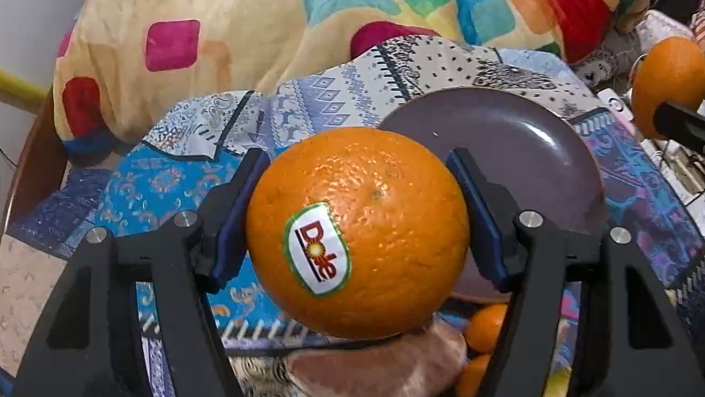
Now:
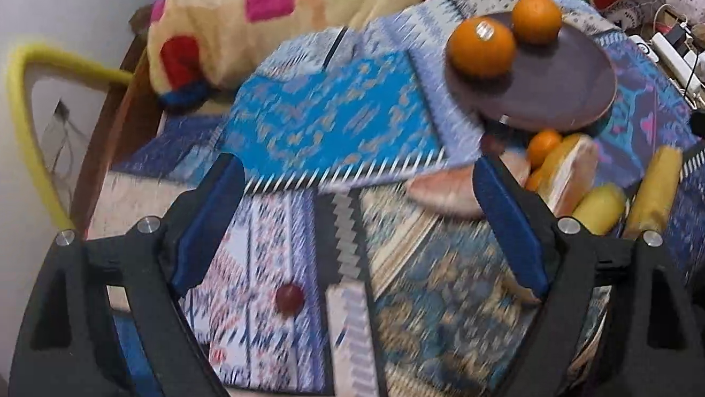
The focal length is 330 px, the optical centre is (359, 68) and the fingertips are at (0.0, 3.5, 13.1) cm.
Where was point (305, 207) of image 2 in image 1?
[163, 365]
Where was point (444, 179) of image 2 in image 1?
[338, 364]
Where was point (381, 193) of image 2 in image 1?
[254, 364]
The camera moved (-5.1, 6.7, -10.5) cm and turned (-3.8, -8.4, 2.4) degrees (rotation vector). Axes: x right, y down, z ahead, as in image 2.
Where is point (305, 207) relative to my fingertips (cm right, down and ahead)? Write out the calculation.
Match in image 1: (163, 365)
Lens distortion: too large to triangulate
Depth ≈ 24.8 cm
Right of the camera ≈ -4.4 cm
Down from the camera ≈ 11.2 cm
Offset = (right, down, depth) - fingertips = (-4.4, 11.2, 24.8) - (0.0, 3.5, 13.1) = (-4.4, 7.7, 11.7) cm
Would closing now pinch that exact spot? no
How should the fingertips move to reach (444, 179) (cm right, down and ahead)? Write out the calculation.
Match in image 1: (338, 364)
Lens distortion: too large to triangulate
Depth ≈ 23.4 cm
Right of the camera ≈ 6.4 cm
Down from the camera ≈ 8.4 cm
Offset = (right, down, depth) - fingertips = (6.4, 8.4, 23.4) - (0.0, 3.5, 13.1) = (6.4, 4.9, 10.3) cm
Would closing now pinch that exact spot? no
